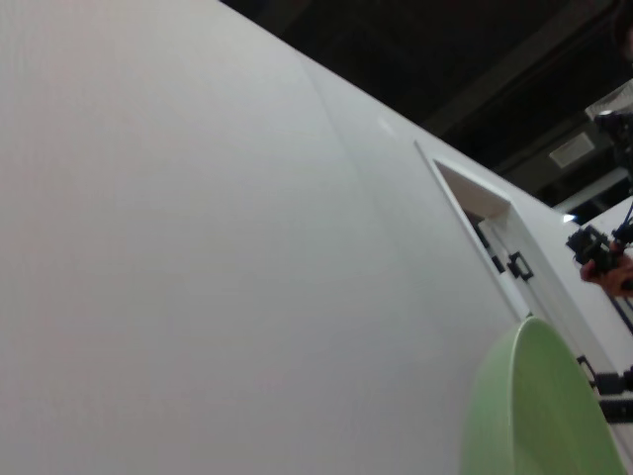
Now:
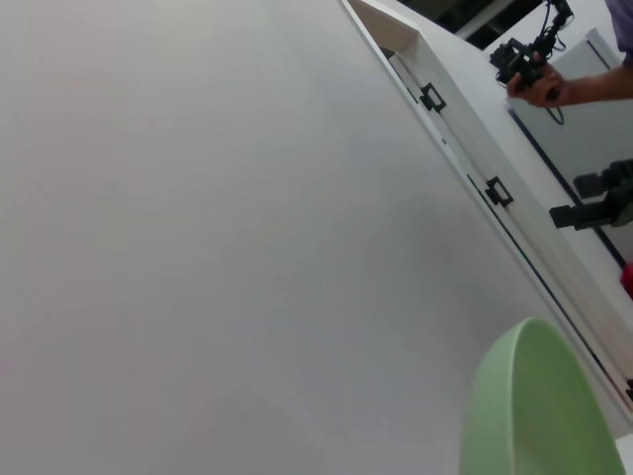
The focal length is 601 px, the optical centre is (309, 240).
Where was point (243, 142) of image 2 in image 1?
[308, 289]
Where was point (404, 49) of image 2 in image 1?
[494, 217]
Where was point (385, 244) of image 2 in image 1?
[439, 411]
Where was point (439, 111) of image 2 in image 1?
[526, 280]
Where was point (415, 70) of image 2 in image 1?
[505, 238]
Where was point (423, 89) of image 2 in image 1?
[511, 256]
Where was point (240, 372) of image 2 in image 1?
out of view
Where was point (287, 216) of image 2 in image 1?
[337, 365]
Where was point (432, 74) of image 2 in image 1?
[522, 244]
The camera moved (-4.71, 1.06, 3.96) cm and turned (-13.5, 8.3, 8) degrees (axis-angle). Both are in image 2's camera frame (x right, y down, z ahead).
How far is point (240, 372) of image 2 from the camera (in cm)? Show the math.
Match in image 1: out of view, so can't triangulate
Depth ≈ 61.5 cm
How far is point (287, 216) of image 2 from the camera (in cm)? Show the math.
Match in image 1: (337, 365)
Lens distortion: small
Corrected for the turn = (337, 365) rotated by (13.5, -8.3, -8) degrees = (257, 223)
Shift in x = 257 - 287 = -30 px
Pixels from centre = 257 - 309 = -52 px
Depth = (focal length · move right - pixels from centre · move ahead) / shift = (601 · (-4.71) - (-52) · 3.96) / (-30) = (-2830.71 - (-205.92)) / (-30) = -2624.79 / (-30) = 87.5 cm
